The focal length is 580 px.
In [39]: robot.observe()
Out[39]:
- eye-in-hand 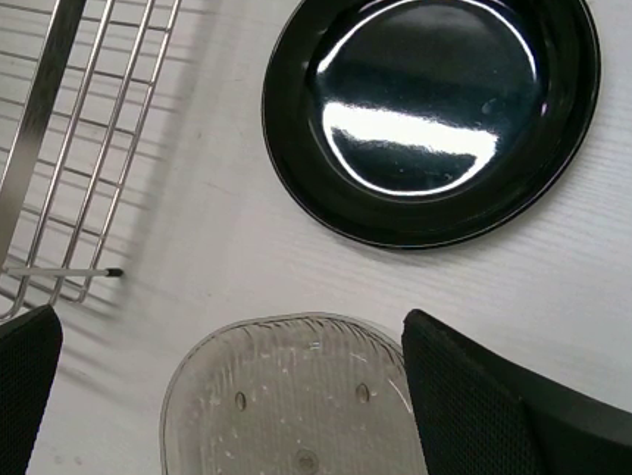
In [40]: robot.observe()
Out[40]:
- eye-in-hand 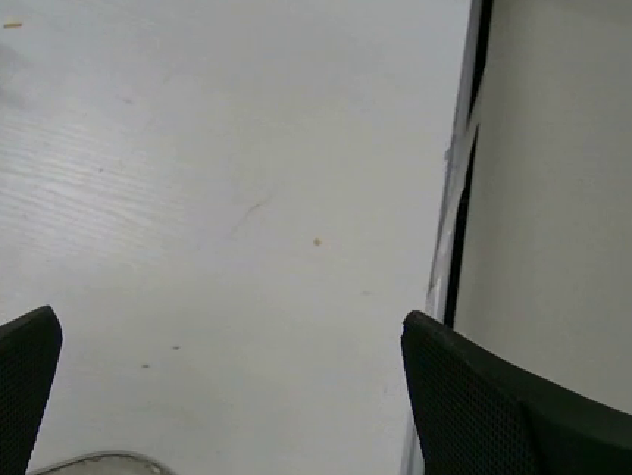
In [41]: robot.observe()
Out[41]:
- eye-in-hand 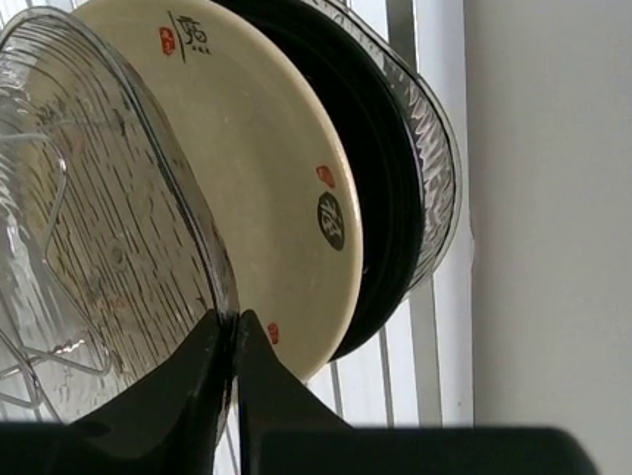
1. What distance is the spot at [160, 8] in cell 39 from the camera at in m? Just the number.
0.348
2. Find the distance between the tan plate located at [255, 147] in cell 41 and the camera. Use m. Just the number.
0.183
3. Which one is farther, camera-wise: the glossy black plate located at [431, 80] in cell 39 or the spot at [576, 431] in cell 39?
glossy black plate located at [431, 80] in cell 39
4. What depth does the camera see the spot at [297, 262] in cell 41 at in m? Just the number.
0.186
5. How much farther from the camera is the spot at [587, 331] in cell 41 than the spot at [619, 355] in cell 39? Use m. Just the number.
0.214
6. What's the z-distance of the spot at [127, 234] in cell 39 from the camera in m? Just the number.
0.337
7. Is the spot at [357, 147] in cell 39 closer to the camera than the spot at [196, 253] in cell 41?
nope
